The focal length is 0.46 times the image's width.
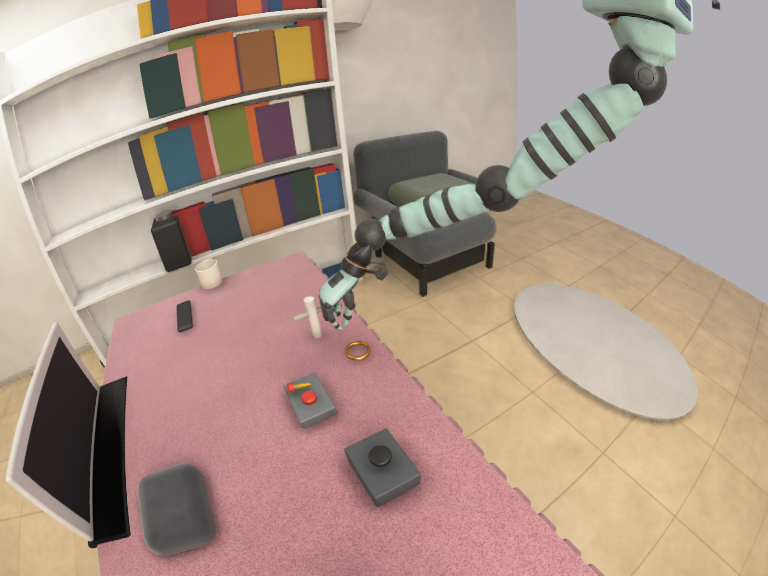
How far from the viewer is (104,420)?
741mm

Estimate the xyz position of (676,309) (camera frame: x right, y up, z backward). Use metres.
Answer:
(2.221, -0.163, -2.041)

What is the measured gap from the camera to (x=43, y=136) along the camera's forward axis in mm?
1234

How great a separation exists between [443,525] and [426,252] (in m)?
1.83

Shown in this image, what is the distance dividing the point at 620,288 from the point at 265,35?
299.3cm

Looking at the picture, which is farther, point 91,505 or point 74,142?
point 74,142

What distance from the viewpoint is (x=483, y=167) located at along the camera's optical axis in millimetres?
3381

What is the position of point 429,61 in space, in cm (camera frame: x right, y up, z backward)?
(38.3, 190.8, -254.4)

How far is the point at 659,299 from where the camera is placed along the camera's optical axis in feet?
7.10

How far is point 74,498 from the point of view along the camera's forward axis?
1.522 feet

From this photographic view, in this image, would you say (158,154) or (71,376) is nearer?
(71,376)

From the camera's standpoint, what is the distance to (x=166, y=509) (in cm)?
51.1

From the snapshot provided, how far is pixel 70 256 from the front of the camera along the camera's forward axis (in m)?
1.63

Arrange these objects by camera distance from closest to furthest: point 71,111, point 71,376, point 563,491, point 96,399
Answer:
point 71,376 < point 96,399 < point 563,491 < point 71,111

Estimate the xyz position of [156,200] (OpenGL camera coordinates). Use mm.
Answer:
(-1285, 494, -1672)

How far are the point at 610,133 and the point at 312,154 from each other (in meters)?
1.85

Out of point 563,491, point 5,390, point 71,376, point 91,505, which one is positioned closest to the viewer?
point 91,505

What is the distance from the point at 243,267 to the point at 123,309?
93.9 cm

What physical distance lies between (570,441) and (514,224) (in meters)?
2.43

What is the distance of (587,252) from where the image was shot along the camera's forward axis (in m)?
2.81

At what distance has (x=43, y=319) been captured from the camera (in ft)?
6.04

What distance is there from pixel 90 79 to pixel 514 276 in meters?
3.17
